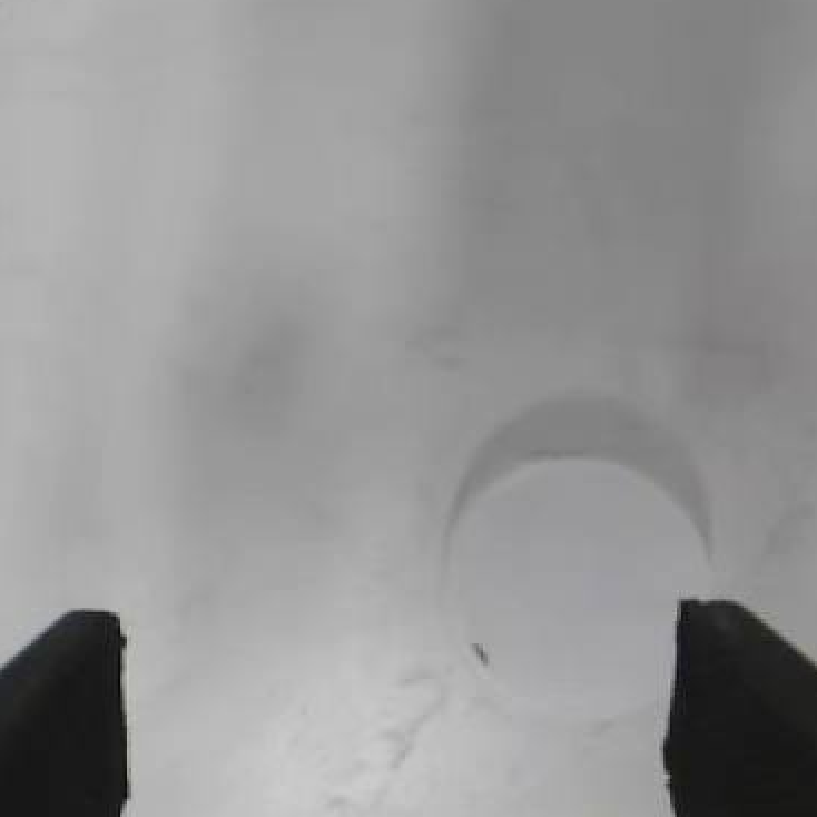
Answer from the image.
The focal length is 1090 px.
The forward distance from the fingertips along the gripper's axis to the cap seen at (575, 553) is 32 millimeters.
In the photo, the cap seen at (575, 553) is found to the right of the gripper.
